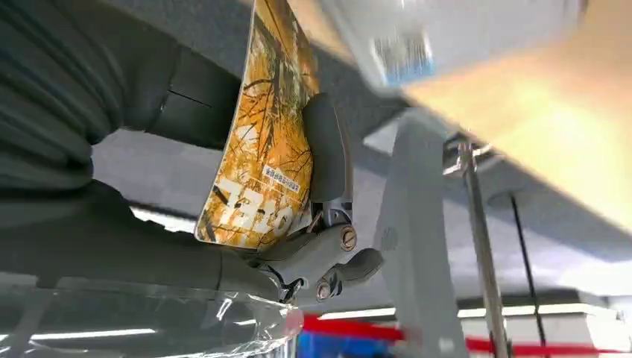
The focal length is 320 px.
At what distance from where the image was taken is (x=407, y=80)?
14.9 centimetres

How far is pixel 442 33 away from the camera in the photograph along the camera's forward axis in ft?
0.421

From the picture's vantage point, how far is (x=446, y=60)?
0.454ft

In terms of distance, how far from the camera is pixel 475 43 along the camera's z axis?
0.131 metres

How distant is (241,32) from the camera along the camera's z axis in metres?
1.012

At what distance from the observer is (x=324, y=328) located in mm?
863

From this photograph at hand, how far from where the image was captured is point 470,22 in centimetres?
12.3

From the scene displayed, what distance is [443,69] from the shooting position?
0.143 m

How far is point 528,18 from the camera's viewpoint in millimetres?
120
